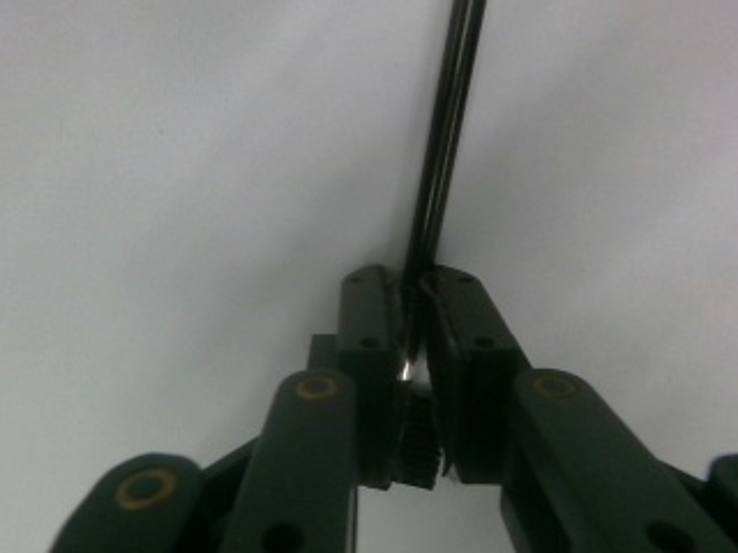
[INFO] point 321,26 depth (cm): 9.1
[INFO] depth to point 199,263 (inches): 4.0
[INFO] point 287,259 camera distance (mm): 103
